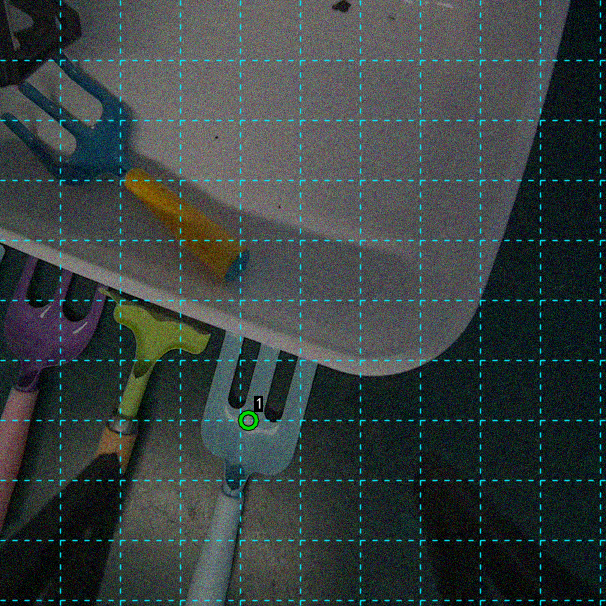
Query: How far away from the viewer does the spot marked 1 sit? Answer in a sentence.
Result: The spot marked 1 is at a depth of 9.0 inches.
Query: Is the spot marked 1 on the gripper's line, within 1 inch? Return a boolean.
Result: false
